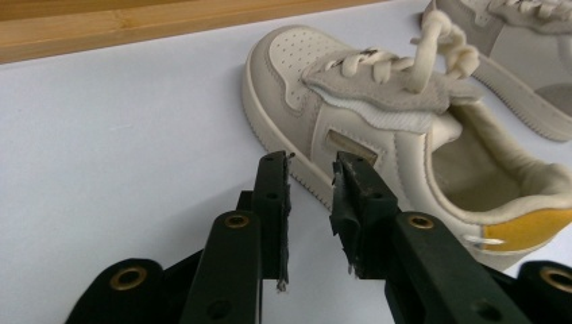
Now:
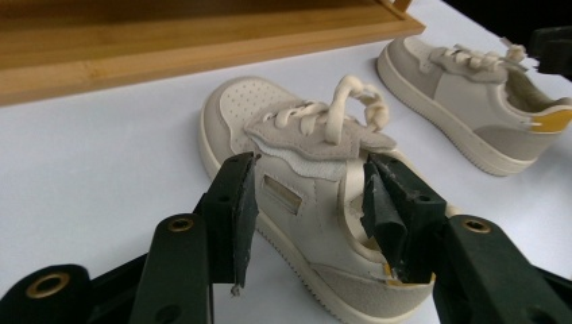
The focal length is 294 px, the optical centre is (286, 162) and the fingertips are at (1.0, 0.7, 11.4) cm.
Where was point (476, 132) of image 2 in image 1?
[539, 93]
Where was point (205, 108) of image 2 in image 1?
[251, 60]
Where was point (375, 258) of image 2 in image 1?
[472, 220]
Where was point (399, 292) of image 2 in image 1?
[493, 257]
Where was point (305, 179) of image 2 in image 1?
[383, 132]
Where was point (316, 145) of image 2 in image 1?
[394, 93]
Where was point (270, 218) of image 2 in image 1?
[329, 175]
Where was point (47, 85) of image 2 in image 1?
[79, 35]
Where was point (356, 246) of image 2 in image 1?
[448, 206]
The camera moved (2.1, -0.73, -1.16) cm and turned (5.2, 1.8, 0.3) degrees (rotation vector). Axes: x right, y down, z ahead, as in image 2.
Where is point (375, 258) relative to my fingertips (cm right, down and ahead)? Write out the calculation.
Same point in image 1: (472, 220)
Lens distortion: small
With the camera's turn undone = (472, 220) rotated by (-5.2, -1.8, -0.3) degrees = (464, 246)
Parallax in x = 464 - 375 = 89 px
Pixels from centre = 464 - 286 = 178 px
Depth = (focal length · move right - pixels from centre · move ahead) / parallax = (294 · 2.1 - 178 · (-1.16)) / 89 = (617.4 - (-206.48)) / 89 = 823.88 / 89 = 9.3 cm
Right of the camera = (x - centre x) · depth / focal length = (375 - 286) · 9.3 / 294 = 2.8 cm
Down from the camera = (y - centre y) · depth / focal length = (258 - 162) · 9.3 / 294 = 3.0 cm
Offset = (right, down, depth) - fingertips = (2.8, 3.0, 9.3) - (1.0, 0.7, 11.4) = (1.8, 2.3, -2.1) cm
Between the fingers? maybe
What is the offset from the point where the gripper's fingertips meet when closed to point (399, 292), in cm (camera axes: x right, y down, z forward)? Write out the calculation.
Same point in image 1: (493, 257)
Lens distortion: small
With the camera's turn undone = (493, 257) rotated by (-5.2, -1.8, -0.3) degrees = (487, 284)
Parallax in x = 487 - 399 = 88 px
Pixels from centre = 487 - 286 = 201 px
Depth = (focal length · move right - pixels from centre · move ahead) / parallax = (294 · 2.1 - 201 · (-1.16)) / 88 = (617.4 - (-233.16)) / 88 = 850.56 / 88 = 9.7 cm
Right of the camera = (x - centre x) · depth / focal length = (399 - 286) · 9.7 / 294 = 3.7 cm
Down from the camera = (y - centre y) · depth / focal length = (292 - 162) · 9.7 / 294 = 4.3 cm
Offset = (right, down, depth) - fingertips = (3.7, 4.3, 9.7) - (1.0, 0.7, 11.4) = (2.7, 3.6, -1.7) cm
Between the fingers? no
